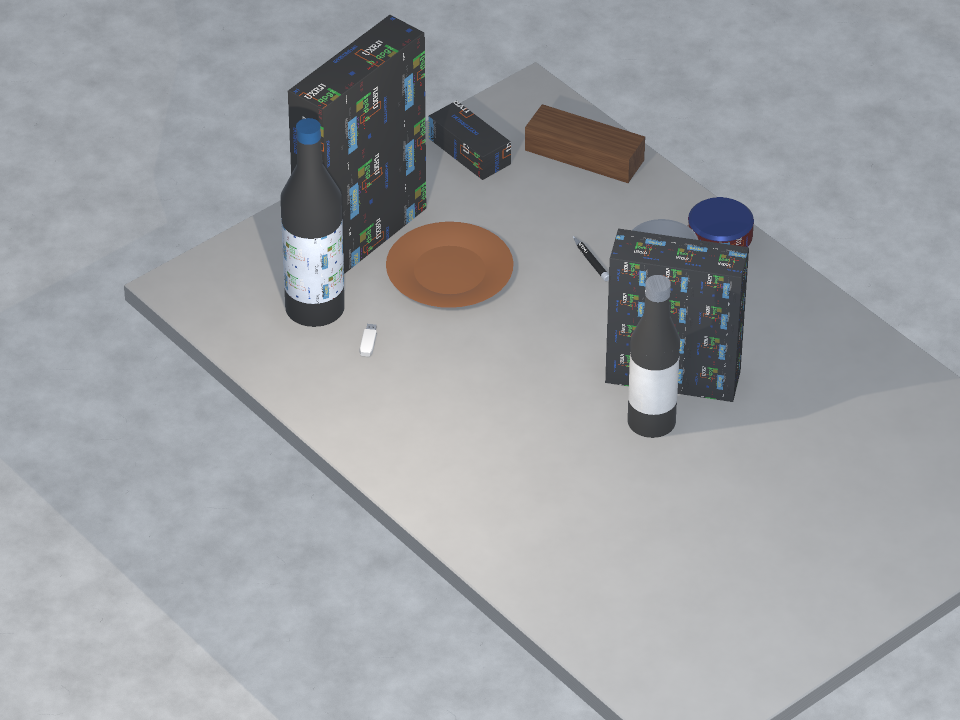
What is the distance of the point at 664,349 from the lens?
4.627 m

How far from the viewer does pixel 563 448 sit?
185.47 inches

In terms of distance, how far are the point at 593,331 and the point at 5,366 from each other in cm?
118.2

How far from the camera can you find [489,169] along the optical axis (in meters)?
5.067

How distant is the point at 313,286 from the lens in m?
4.818

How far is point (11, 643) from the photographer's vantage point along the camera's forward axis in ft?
17.351

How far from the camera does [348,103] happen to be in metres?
4.756

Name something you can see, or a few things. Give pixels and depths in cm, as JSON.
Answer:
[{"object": "block", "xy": [585, 143], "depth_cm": 506.2}, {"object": "bottle", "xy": [654, 364], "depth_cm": 463.8}]

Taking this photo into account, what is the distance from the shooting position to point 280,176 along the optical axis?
599.6cm

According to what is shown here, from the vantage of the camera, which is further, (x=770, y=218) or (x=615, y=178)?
(x=770, y=218)

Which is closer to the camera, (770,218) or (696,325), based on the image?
(696,325)

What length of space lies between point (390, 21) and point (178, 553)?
95.7cm

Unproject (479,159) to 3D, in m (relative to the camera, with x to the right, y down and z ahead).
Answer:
(-0.001, -0.264, 5.051)

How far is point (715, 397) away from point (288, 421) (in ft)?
1.742

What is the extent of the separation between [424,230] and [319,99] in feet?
1.050

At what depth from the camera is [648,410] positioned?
4.693 metres

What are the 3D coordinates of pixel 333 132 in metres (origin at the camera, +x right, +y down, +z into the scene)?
(-0.182, -0.282, 4.759)
